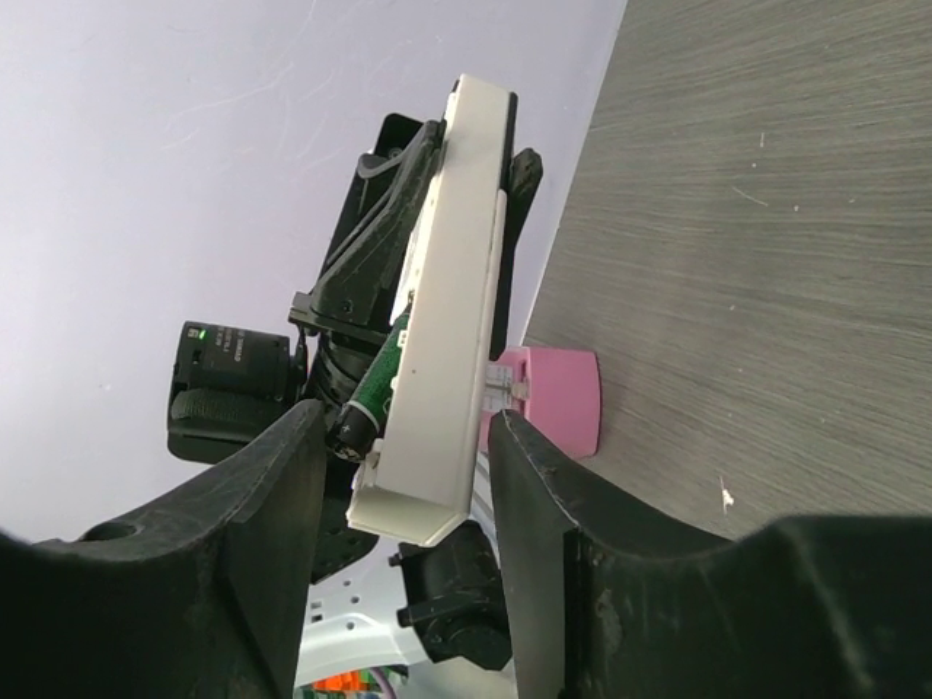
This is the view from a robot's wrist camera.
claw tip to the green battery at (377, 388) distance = 1.1 cm
